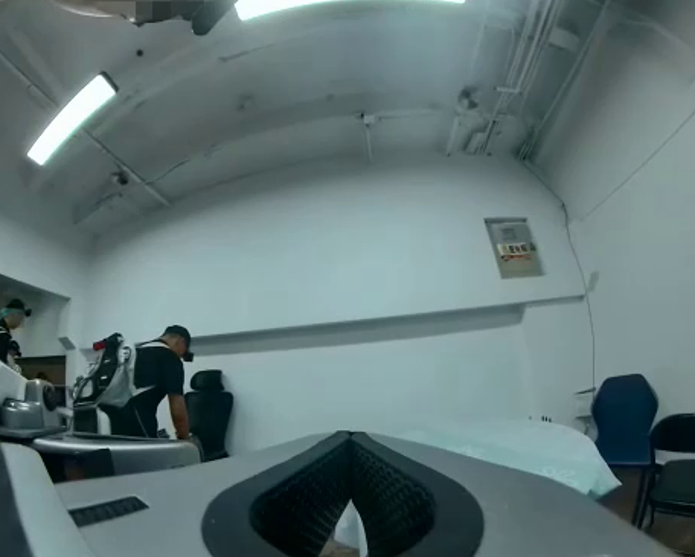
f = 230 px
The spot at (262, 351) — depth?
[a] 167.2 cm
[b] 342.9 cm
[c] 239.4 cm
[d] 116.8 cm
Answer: [a] 167.2 cm
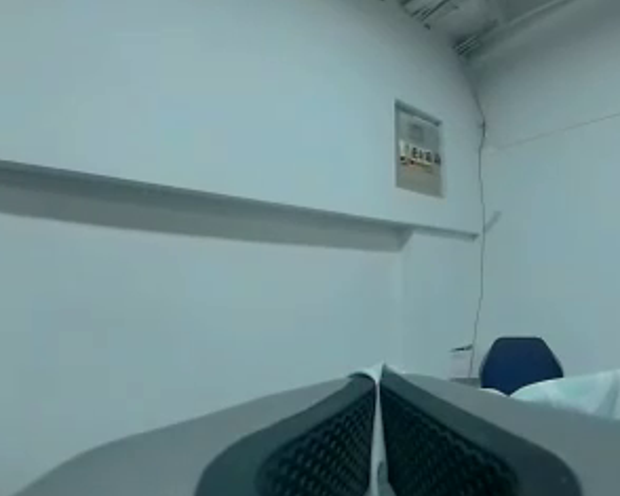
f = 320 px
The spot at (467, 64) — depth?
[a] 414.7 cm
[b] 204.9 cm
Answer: [b] 204.9 cm
